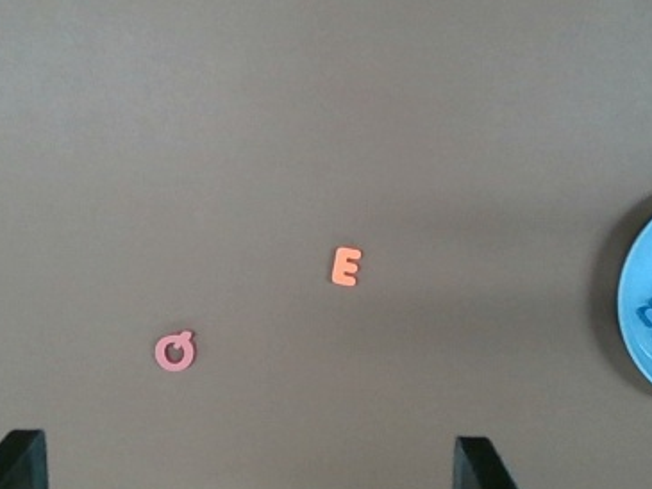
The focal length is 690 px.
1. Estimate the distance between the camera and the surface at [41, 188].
The depth is 57 centimeters.
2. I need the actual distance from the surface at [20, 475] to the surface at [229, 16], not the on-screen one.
Just about 48 centimeters.
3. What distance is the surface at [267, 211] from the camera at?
Roughly 58 centimeters from the viewpoint.
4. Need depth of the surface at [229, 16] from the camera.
Depth: 56 centimeters.
